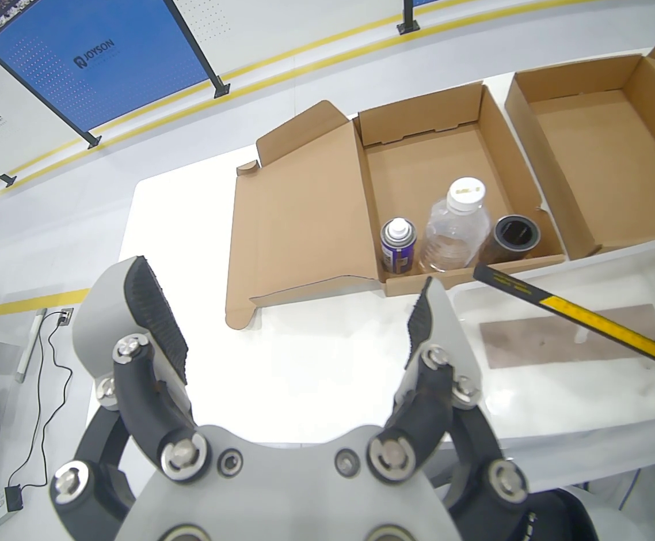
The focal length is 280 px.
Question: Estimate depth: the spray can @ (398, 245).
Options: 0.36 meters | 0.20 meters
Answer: 0.36 meters

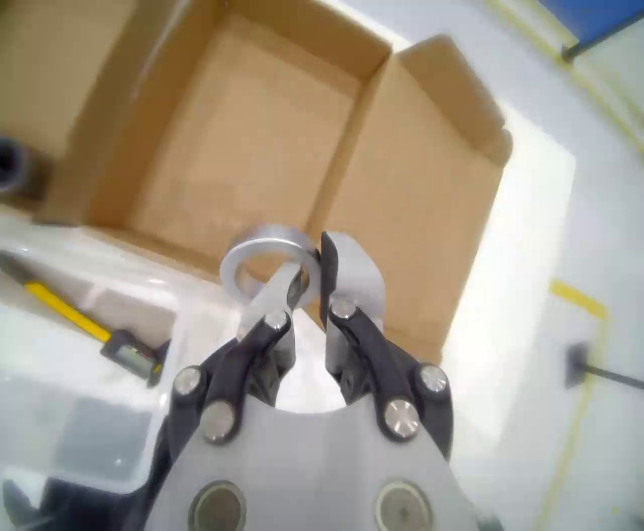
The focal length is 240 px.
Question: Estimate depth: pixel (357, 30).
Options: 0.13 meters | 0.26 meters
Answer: 0.26 meters

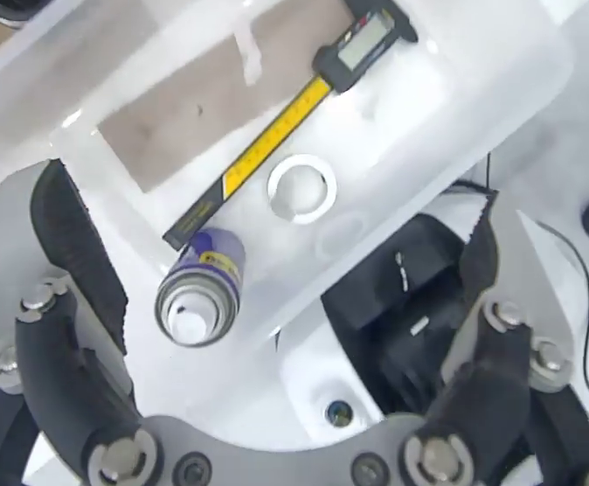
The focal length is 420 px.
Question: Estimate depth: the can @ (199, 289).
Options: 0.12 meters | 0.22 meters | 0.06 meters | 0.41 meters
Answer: 0.22 meters

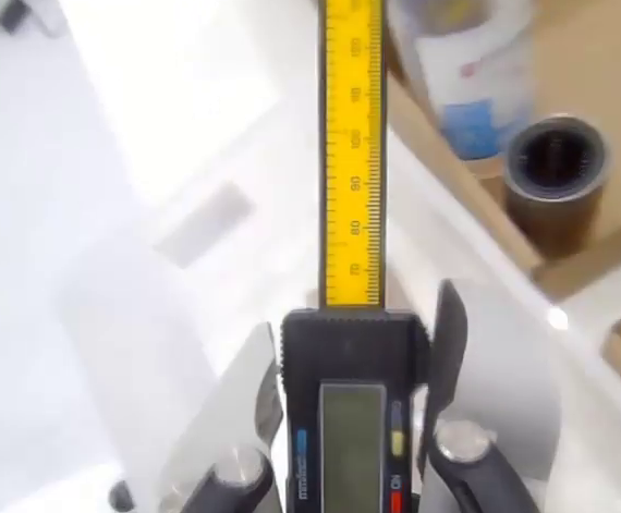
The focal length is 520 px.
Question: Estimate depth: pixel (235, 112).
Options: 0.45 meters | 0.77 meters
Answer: 0.45 meters

